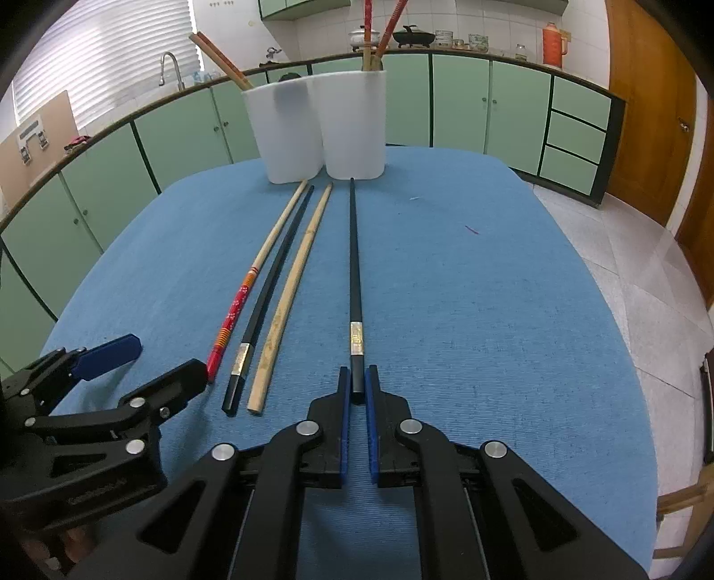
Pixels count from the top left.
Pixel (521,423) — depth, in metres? 0.104 metres.
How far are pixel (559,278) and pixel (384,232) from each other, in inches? 5.6 inches.
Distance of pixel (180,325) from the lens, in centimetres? 16.5 centimetres.
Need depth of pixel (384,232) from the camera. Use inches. 8.2 inches.
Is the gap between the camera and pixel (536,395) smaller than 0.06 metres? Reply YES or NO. NO.
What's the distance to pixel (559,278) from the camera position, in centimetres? 16.1 centimetres.
